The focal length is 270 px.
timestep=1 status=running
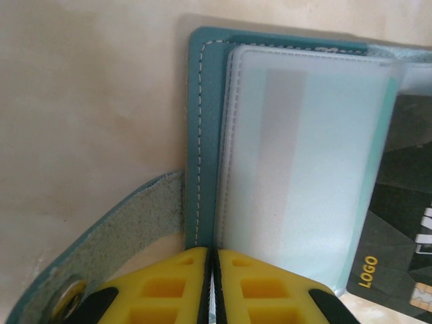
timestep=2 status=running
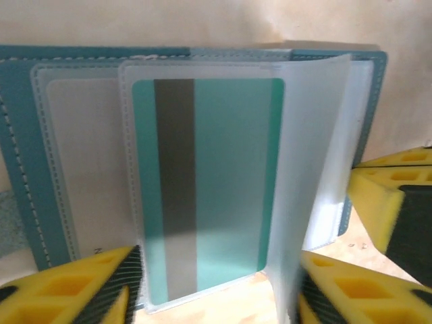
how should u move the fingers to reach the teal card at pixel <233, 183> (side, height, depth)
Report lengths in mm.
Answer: 8 to the right, then 16 up, then 27 forward
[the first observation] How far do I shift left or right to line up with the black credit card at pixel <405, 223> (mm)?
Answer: 74 to the right
